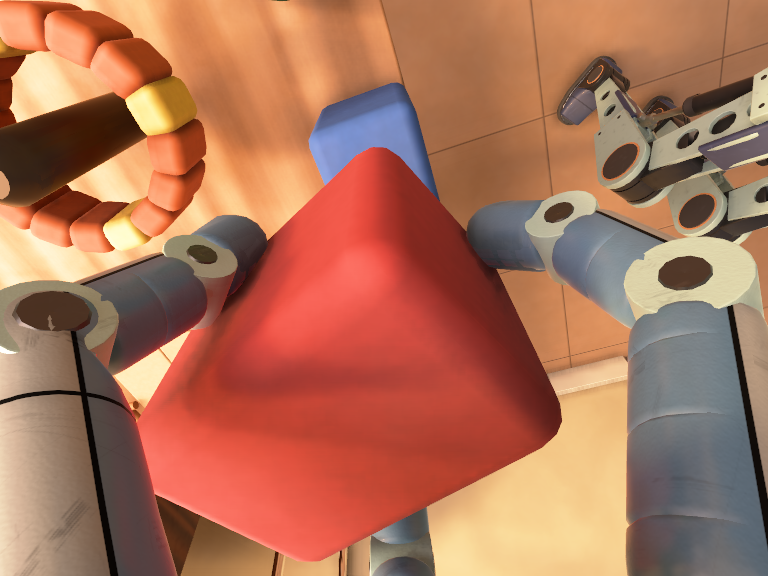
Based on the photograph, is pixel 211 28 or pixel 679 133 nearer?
pixel 211 28

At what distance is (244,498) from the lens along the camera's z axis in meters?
0.09

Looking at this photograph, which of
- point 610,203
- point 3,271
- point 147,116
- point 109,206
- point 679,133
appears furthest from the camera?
point 610,203

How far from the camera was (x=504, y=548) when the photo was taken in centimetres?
115.4

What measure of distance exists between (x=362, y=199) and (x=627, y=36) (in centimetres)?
118.7

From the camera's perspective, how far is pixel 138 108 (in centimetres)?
19.6

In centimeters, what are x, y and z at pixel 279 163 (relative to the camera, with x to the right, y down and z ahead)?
(-7.5, -9.0, 30.7)

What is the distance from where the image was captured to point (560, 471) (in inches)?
50.08

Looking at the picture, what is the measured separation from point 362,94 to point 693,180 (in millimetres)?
841

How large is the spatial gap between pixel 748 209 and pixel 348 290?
92.5 cm

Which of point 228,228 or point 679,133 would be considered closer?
point 228,228

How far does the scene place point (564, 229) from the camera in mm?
93

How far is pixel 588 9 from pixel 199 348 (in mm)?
1160

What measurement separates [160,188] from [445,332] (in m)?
0.20

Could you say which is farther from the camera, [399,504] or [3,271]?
[3,271]

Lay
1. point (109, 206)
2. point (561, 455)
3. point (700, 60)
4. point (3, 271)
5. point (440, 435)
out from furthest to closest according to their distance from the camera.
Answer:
point (561, 455) > point (700, 60) > point (3, 271) > point (109, 206) > point (440, 435)

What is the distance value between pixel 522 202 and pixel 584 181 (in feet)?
3.92

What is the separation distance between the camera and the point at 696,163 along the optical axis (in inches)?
26.07

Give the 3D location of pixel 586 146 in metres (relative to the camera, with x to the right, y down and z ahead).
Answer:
(0.524, -0.366, 1.104)

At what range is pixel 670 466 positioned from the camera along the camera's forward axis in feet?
0.17

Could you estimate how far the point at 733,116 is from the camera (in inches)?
24.14

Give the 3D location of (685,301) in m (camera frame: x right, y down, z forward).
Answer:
(0.046, 0.002, 0.065)

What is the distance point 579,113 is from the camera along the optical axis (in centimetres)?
101.9
